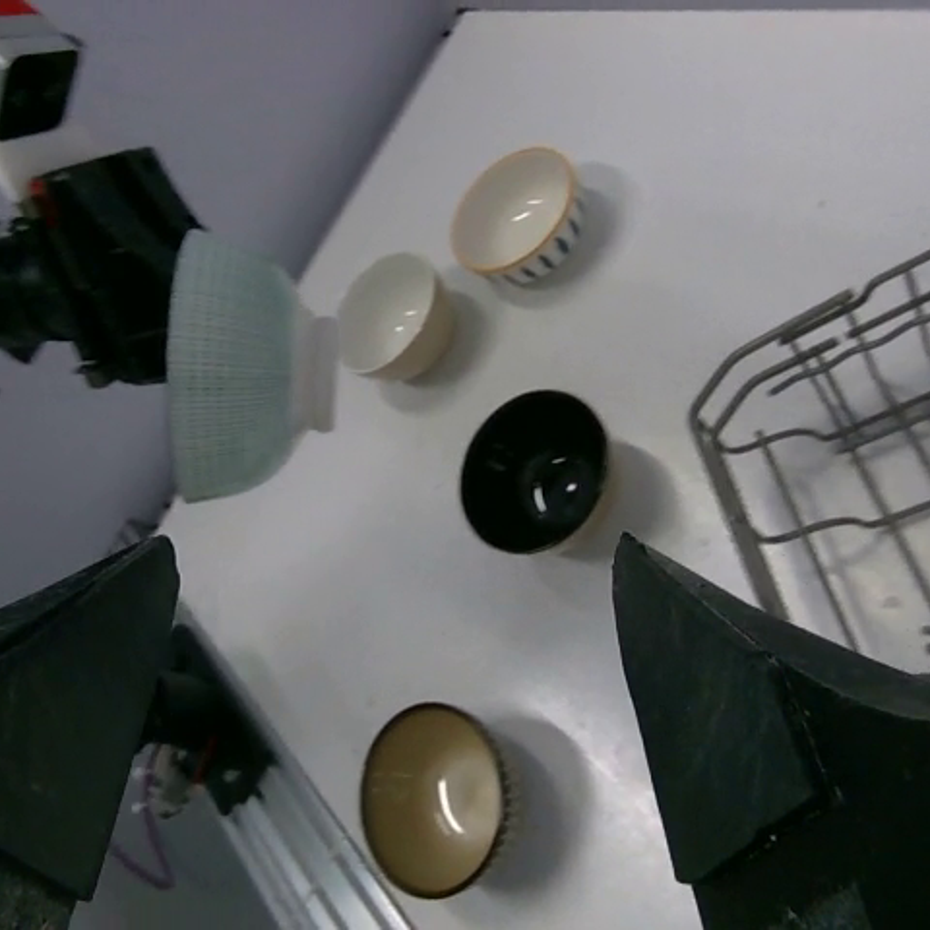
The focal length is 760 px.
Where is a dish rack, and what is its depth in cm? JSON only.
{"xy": [857, 431], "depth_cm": 43.4}
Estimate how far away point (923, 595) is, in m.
0.389
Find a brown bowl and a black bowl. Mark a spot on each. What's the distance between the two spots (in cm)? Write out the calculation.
Brown bowl: at (434, 785), depth ≈ 51.7 cm
Black bowl: at (533, 479), depth ≈ 54.6 cm
Difference in the image plane ≈ 22.0 cm
Depth difference = 54.6 − 51.7 = 2.9 cm
Total distance = √(difference in the image plane² + depth difference²) = √(22.0² + 2.9²) = 22.2 cm
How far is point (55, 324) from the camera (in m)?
0.349
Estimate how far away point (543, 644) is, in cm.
51.8
